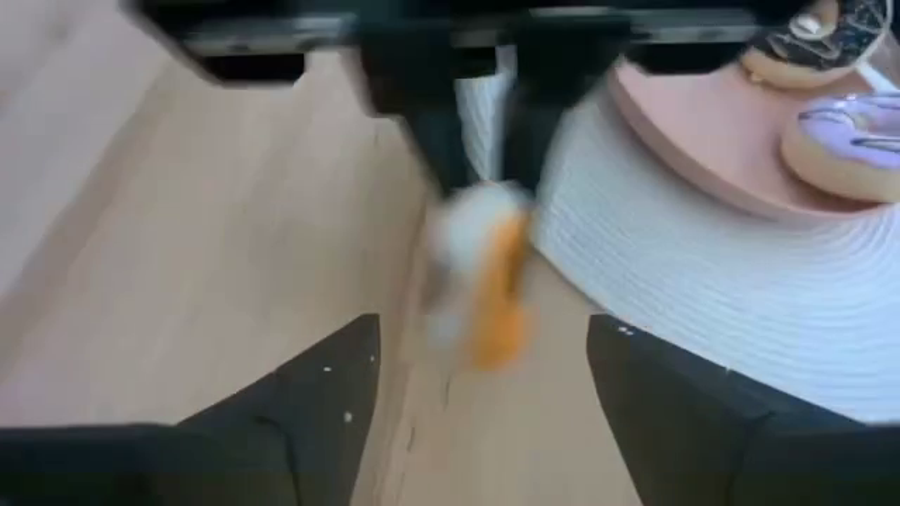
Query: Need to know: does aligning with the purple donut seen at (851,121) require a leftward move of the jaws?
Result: no
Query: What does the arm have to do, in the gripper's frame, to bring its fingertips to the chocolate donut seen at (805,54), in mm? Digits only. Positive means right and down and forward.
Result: (210, -74, 211)
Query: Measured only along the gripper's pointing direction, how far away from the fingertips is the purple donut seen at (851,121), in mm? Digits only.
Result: 163
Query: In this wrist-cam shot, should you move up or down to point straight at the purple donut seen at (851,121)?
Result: up
